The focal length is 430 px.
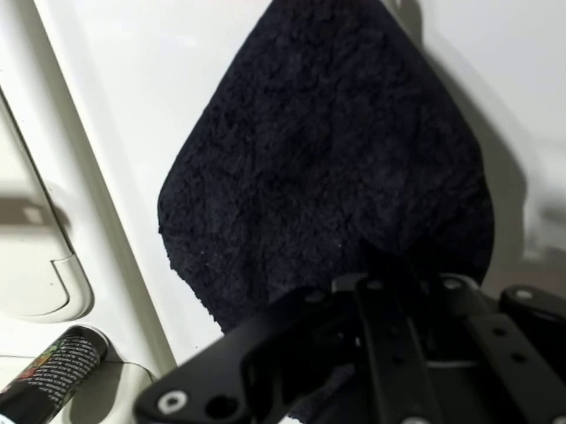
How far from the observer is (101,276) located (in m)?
0.342

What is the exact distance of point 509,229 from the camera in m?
0.249

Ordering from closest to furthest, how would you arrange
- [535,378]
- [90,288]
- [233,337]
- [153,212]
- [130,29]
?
[535,378]
[233,337]
[130,29]
[153,212]
[90,288]

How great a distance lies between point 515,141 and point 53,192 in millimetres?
296

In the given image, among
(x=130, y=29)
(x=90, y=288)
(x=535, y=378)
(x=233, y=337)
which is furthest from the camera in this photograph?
(x=90, y=288)

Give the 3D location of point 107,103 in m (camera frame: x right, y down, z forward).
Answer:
(-0.106, -0.066, 0.271)

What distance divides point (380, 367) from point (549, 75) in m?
0.192

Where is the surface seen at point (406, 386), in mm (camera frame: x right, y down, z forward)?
(23, 32, 78)

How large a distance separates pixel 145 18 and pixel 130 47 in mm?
20

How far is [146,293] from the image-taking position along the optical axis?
0.349 meters

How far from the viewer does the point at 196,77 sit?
24.9 cm

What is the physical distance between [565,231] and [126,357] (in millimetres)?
349

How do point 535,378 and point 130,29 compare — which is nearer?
point 535,378

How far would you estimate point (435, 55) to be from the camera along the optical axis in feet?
0.702

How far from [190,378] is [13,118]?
26.9 cm

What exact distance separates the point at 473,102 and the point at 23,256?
326 millimetres

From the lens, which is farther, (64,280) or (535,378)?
(64,280)

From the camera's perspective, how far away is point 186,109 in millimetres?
260

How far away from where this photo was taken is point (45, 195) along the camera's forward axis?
311 mm

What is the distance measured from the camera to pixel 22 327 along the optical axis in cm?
39.3

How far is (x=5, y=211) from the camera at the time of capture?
0.319 metres

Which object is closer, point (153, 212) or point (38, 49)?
point (38, 49)

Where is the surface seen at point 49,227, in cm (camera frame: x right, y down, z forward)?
(-16.4, 1.1, 31.7)
